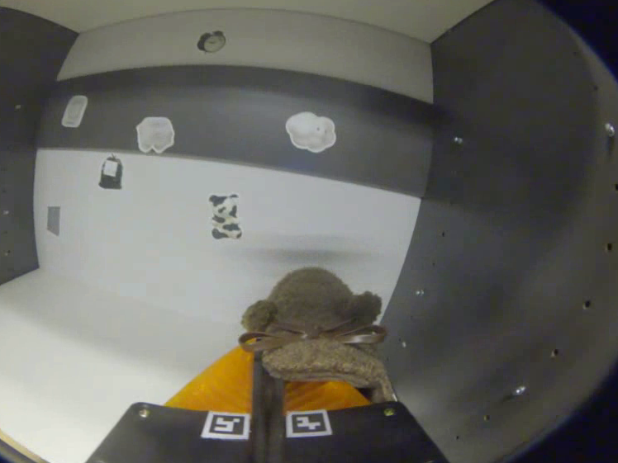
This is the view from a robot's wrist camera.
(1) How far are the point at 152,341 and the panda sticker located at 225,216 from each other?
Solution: It's about 17.2cm.
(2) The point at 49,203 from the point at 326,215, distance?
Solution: It's about 34.8cm.
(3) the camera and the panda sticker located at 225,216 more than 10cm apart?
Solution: Yep.
